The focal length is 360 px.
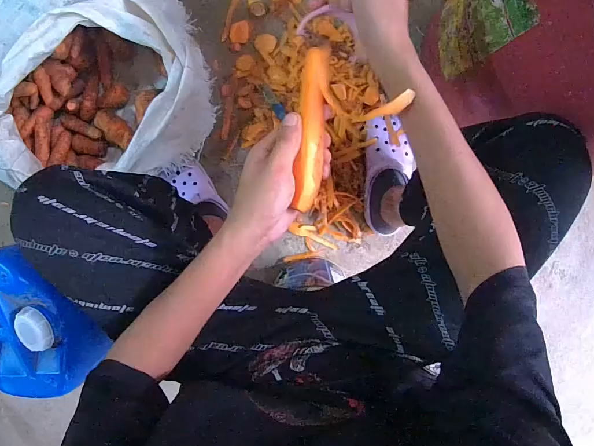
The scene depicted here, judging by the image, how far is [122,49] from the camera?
63.4 centimetres

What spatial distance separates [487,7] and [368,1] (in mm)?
229

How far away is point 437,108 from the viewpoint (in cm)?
27.4

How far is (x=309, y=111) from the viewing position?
309mm

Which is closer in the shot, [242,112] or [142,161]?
[142,161]

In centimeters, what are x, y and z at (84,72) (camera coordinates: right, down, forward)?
(-46.3, -32.7, 62.9)

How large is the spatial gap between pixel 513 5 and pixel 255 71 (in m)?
0.51

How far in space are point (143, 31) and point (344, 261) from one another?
60.0 centimetres

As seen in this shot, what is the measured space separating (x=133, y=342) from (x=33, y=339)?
258mm

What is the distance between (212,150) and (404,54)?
0.51m

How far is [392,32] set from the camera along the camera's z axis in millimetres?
260

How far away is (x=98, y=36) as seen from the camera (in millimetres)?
606

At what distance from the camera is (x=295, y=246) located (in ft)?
2.44

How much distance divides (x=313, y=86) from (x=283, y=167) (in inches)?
3.12

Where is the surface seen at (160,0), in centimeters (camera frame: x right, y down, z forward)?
(-25.3, -42.2, 54.5)

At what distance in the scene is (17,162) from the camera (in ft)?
1.71

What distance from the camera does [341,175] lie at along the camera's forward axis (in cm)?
68.6

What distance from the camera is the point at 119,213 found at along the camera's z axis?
353 mm

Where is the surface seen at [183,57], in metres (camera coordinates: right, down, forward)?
(-0.193, -0.285, 0.545)
